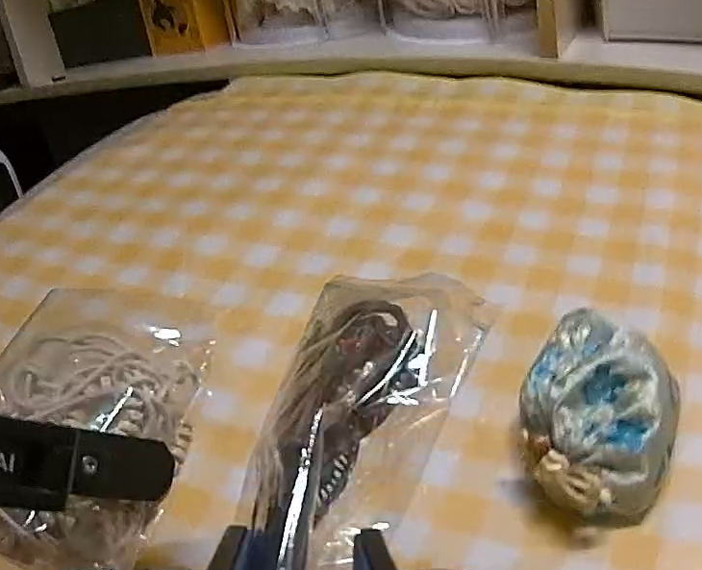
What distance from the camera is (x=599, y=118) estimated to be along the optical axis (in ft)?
1.77

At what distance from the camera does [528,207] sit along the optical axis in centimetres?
46.1

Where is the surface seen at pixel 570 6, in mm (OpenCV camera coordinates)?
(210, -269, 626)

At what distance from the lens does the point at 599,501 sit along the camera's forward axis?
0.26 metres

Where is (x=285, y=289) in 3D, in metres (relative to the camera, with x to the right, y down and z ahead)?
(-0.039, 0.003, 0.429)

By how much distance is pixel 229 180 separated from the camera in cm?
54.7

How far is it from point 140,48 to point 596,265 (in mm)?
688

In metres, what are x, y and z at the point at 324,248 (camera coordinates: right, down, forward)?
(-0.017, -0.023, 0.455)

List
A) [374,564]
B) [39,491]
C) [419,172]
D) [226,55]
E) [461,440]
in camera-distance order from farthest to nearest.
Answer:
[226,55] → [419,172] → [461,440] → [39,491] → [374,564]

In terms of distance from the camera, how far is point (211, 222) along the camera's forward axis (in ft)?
1.64

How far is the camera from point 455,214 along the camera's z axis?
0.47 meters

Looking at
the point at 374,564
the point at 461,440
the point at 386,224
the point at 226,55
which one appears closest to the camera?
the point at 374,564

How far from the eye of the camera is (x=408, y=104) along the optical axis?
0.61 m

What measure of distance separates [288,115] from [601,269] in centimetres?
33.6

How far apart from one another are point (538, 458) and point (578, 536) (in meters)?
0.04

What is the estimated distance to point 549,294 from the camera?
1.288ft

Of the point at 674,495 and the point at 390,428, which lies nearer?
the point at 390,428

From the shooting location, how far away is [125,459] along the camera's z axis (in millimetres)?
149

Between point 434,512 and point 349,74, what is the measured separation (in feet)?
1.68

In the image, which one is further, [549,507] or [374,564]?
[549,507]

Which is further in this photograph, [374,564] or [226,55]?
[226,55]

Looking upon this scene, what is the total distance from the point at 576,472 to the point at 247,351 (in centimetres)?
19.5

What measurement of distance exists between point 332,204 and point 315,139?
0.11m
